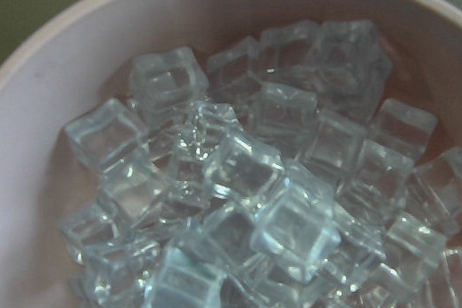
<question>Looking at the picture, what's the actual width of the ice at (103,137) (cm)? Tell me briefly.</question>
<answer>Side to side, the width of the ice at (103,137) is about 3 cm.</answer>
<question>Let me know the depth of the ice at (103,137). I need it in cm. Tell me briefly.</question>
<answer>The ice at (103,137) appears at a camera distance of 16 cm.</answer>
